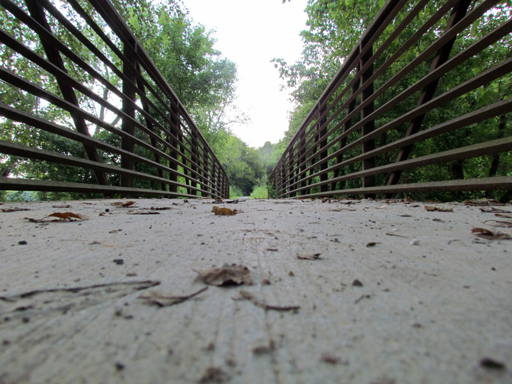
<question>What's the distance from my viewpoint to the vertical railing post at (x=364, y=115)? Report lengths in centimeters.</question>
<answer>227.9 centimeters.</answer>
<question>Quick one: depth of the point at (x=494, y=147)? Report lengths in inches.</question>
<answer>The camera is 48.2 inches from the point at (x=494, y=147).</answer>
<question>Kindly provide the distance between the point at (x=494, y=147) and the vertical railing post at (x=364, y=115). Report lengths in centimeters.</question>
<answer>Close to 114.5 centimeters.</answer>
